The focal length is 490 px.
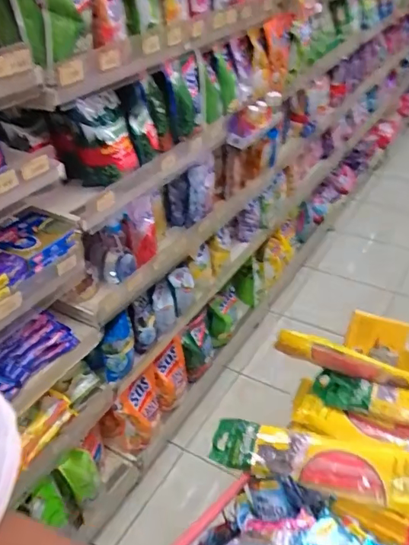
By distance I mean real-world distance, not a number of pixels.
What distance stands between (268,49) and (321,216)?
3.287 ft

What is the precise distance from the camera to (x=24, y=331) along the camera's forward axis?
1005 mm

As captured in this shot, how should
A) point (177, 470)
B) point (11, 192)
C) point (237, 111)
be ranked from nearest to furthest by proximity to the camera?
point (11, 192) < point (237, 111) < point (177, 470)

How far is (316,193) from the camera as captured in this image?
249.5 centimetres

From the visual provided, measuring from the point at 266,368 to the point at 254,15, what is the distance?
1175mm

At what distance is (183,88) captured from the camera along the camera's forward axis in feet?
3.776

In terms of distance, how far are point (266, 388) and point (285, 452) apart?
3.891 feet

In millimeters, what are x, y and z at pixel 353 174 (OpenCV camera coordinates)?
(785, -515, 2601)

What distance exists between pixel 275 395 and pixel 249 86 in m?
1.070

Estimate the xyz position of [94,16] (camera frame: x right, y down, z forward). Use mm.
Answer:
(-206, -480, 927)

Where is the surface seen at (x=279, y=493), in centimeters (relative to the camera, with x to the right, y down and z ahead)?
(10.1, 29.6, 64.5)

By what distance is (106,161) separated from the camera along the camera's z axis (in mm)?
1052

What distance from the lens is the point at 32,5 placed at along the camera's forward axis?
81.7cm

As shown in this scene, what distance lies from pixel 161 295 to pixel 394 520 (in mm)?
862

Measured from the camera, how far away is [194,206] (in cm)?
132.4

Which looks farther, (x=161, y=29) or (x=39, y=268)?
(x=161, y=29)

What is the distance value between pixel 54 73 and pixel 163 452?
121.4 cm

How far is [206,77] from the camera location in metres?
1.227

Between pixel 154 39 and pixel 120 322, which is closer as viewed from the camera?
pixel 154 39

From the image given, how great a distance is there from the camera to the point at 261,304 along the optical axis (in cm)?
189.5

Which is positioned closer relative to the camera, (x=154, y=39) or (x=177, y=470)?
(x=154, y=39)

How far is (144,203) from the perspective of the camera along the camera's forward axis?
1177mm

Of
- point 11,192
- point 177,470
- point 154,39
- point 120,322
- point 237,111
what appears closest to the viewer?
point 11,192
